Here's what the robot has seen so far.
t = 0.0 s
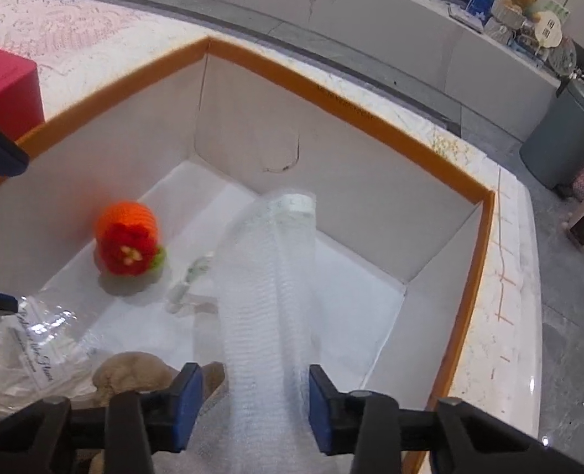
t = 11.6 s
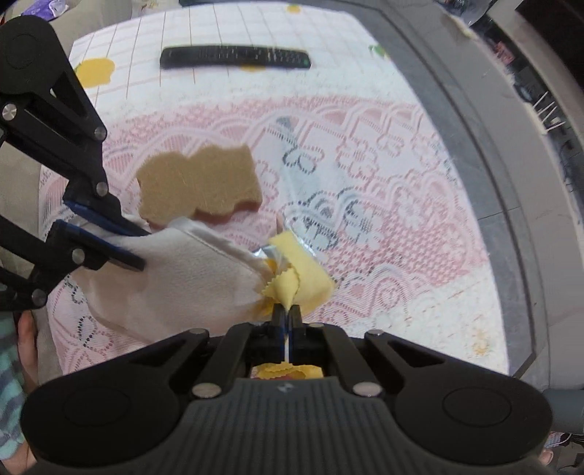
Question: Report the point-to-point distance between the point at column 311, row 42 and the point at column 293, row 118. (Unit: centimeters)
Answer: approx. 19.8 centimetres

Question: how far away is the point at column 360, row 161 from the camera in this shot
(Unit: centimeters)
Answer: approx. 31.1 centimetres

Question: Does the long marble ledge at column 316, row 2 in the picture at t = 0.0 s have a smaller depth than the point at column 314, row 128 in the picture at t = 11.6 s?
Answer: no

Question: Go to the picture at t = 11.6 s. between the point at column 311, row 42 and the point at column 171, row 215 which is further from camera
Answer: the point at column 311, row 42

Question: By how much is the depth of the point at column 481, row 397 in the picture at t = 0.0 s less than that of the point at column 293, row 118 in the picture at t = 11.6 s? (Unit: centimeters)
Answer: 4.4 centimetres

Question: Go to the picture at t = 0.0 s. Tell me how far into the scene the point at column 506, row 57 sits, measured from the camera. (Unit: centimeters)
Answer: approx. 125.2 centimetres

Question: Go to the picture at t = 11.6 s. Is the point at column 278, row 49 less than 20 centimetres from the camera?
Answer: no

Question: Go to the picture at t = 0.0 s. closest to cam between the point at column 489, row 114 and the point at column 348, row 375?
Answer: the point at column 348, row 375

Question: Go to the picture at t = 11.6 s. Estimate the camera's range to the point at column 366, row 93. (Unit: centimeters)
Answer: approx. 35.3 centimetres

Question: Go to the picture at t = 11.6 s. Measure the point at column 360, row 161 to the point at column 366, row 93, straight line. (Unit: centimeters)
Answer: approx. 13.7 centimetres

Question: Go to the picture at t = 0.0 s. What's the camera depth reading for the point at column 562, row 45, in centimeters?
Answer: approx. 126.5 centimetres

